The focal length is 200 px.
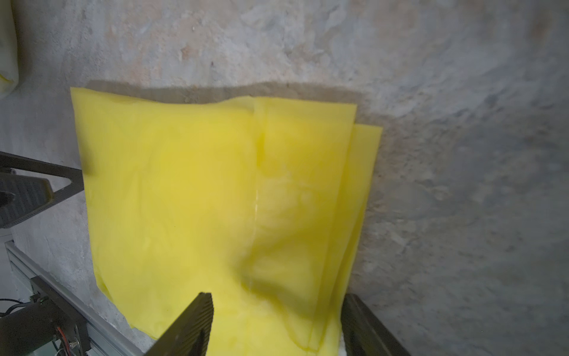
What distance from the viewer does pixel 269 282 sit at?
0.351 ft

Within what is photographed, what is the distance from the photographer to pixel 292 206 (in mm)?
94

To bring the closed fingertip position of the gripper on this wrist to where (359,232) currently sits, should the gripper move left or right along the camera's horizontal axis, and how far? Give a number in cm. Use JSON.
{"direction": "right", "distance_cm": 3.5}

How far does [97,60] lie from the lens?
0.16m

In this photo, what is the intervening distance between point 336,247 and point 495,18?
3.49 inches

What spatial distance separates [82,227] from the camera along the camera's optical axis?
0.786 ft

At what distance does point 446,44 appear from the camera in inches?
2.60

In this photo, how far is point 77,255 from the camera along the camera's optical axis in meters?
0.26

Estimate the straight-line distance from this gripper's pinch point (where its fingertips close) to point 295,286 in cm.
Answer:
1.1

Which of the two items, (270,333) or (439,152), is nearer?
(439,152)

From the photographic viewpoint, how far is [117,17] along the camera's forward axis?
14.2 centimetres

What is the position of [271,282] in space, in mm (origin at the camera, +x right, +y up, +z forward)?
(-3, -49, 107)

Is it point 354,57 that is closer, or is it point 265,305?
point 354,57

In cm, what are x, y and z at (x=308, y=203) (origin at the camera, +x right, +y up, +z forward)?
(1.4, -0.8, 9.1)

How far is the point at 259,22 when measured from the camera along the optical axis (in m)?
0.09

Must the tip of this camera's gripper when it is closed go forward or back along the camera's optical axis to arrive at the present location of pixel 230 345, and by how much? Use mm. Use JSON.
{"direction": "forward", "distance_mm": 35}

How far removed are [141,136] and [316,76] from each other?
0.12 metres

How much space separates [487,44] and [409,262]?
7.4 centimetres

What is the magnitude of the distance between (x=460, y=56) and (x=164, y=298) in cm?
20.8

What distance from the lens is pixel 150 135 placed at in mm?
129

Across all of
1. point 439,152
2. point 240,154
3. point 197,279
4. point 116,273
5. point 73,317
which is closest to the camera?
point 439,152

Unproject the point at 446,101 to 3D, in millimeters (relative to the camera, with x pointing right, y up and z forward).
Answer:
(58, 27, 68)

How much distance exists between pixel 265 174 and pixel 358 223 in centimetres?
4.6

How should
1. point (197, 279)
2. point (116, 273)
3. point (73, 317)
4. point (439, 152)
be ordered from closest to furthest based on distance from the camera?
point (439, 152) → point (197, 279) → point (116, 273) → point (73, 317)

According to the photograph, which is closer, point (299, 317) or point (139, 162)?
point (299, 317)

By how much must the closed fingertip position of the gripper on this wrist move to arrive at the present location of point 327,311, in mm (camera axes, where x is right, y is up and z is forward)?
(24, -8, 4)

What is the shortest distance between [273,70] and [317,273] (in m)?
0.09
